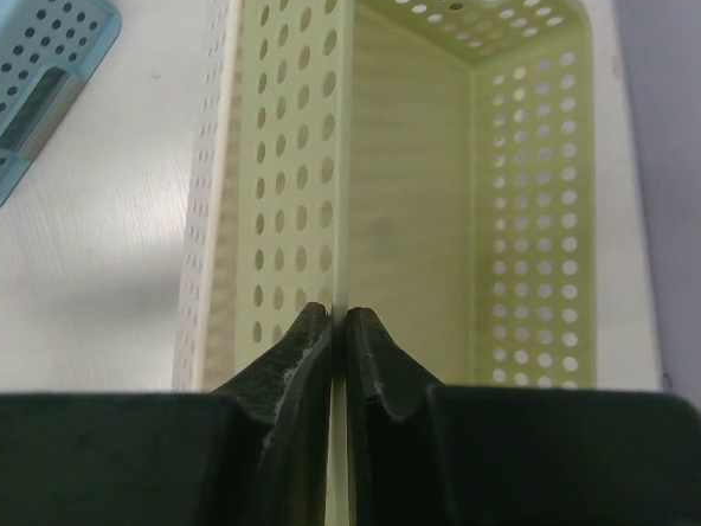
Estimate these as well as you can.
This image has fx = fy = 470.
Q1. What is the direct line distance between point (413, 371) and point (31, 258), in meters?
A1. 0.41m.

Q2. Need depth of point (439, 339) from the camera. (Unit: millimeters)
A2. 251mm.

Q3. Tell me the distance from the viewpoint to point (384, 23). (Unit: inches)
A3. 9in.

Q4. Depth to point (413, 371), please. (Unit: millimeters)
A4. 88mm.

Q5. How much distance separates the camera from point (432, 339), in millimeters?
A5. 248mm.

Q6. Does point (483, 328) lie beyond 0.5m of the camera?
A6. Nope.

